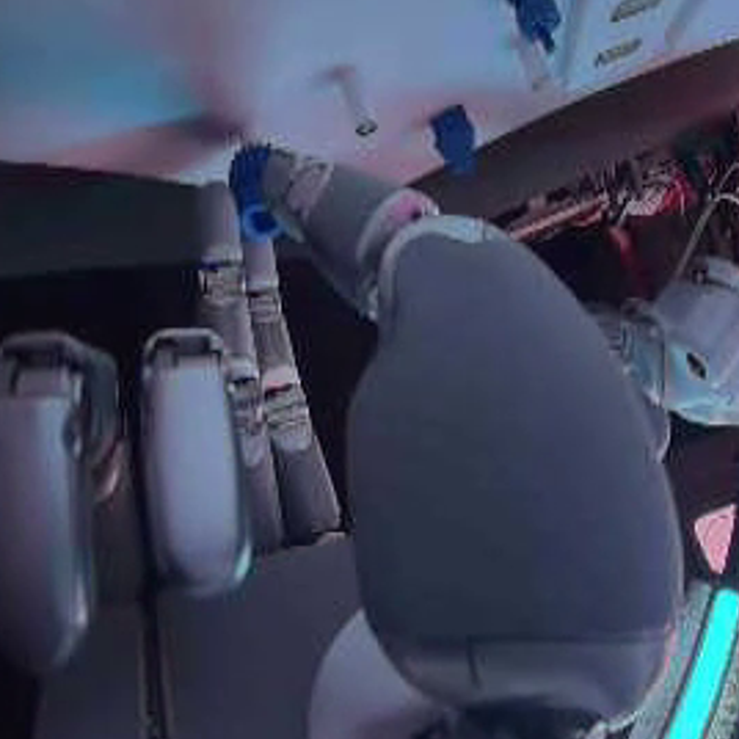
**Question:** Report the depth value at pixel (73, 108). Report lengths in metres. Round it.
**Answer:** 0.07 m

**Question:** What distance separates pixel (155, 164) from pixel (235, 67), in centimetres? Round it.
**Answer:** 5 cm

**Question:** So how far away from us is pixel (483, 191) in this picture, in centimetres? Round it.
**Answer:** 37 cm

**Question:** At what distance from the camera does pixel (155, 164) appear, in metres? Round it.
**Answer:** 0.12 m

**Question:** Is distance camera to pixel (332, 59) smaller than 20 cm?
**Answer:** yes

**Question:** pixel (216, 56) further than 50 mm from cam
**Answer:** yes

